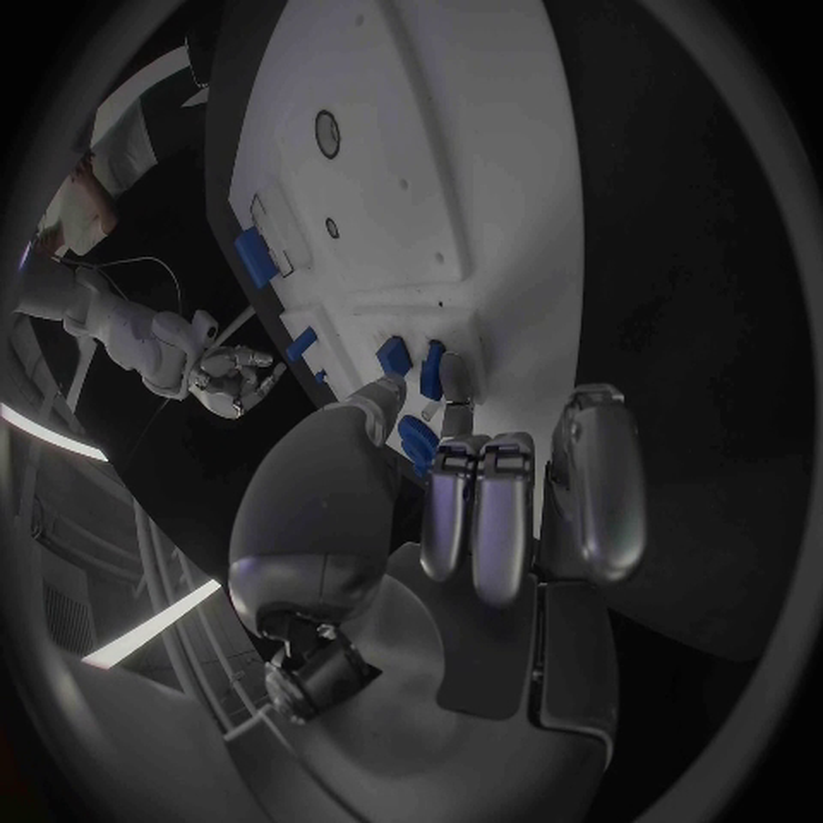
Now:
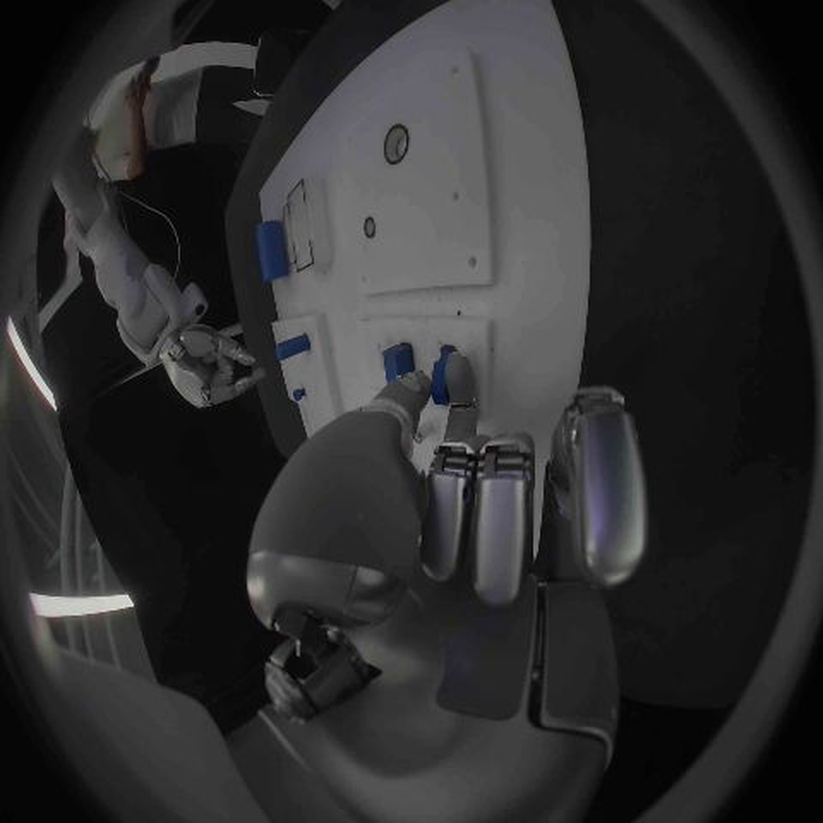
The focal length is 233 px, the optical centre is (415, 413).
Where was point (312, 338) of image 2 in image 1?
[317, 331]
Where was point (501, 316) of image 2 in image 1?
[484, 305]
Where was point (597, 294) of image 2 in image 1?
[597, 274]
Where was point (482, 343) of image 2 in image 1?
[469, 335]
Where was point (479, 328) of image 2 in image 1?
[463, 319]
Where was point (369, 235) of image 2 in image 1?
[334, 236]
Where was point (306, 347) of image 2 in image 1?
[314, 338]
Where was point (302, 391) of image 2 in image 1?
[323, 372]
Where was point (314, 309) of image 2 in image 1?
[312, 301]
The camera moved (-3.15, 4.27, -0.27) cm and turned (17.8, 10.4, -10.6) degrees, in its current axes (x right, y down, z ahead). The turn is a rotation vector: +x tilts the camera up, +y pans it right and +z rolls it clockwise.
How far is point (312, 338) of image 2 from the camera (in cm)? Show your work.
In image 1: (317, 331)
Lens distortion: too large to triangulate
Depth: about 23.6 cm
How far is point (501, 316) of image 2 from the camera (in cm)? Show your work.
In image 1: (484, 305)
Lens distortion: too large to triangulate
Depth: about 12.4 cm
